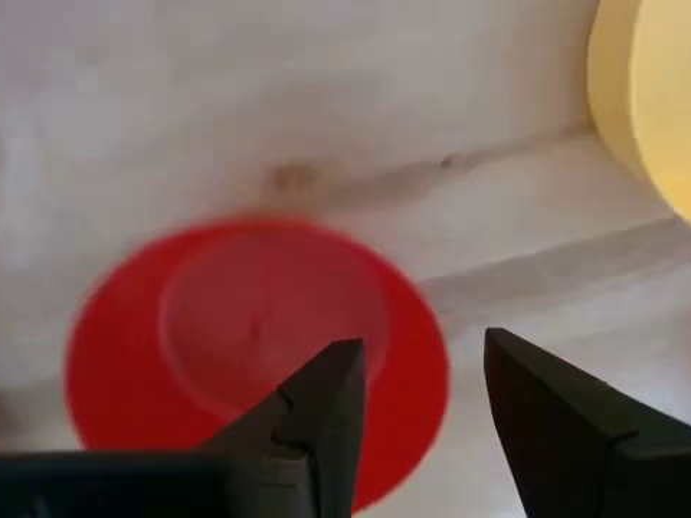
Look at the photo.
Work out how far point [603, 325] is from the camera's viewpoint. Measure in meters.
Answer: 0.193 meters
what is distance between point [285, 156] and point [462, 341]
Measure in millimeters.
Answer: 104 millimeters
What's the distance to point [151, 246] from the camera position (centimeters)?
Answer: 17.5 centimeters
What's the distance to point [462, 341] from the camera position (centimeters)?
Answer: 19.3 centimeters
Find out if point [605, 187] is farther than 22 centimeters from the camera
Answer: No
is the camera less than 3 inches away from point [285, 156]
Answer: No
